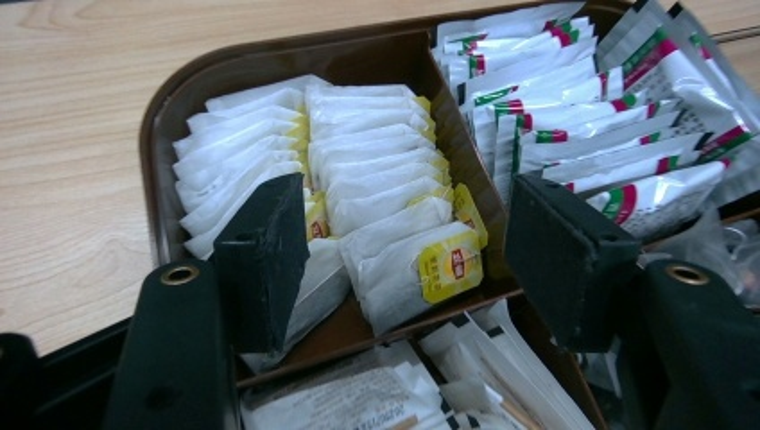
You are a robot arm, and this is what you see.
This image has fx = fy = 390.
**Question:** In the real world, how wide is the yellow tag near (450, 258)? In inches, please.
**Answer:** Roughly 1.2in.

